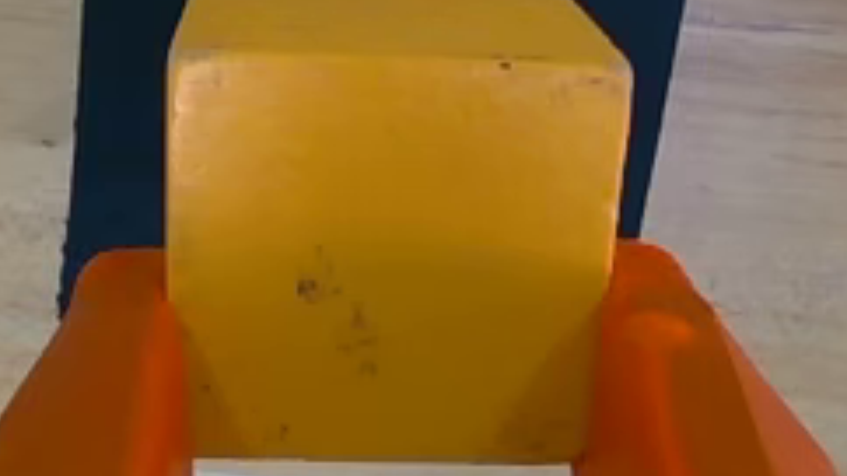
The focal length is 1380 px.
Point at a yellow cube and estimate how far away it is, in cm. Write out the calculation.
Position in the image: (397, 152)
Edge pixels: (169, 212), (613, 224)
Apparent size = √((613 − 169)² + (224 − 212)²) = 444 px
True size ≈ 4.0 cm
Depth = focal length × true size ÷ apparent size = 1380 × 4.0 ÷ 444 = 12.4 cm
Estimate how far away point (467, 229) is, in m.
0.124
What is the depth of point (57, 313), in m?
0.254
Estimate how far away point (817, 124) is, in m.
0.236
